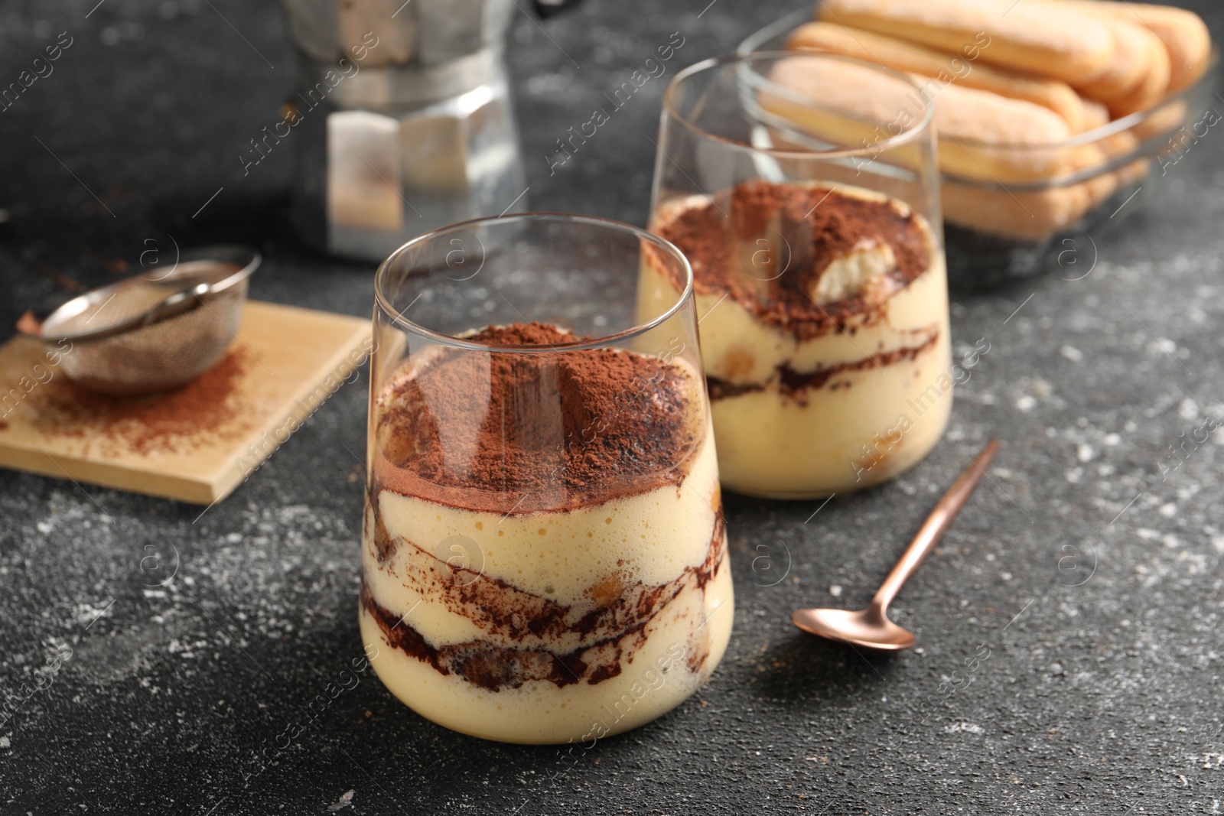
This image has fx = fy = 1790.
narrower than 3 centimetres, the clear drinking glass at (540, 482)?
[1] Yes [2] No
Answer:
[2]
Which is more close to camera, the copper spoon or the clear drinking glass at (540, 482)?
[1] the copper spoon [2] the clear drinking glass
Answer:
[2]
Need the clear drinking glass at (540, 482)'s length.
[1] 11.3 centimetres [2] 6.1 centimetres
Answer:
[1]
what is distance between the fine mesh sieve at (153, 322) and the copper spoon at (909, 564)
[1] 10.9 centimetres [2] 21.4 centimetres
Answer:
[2]
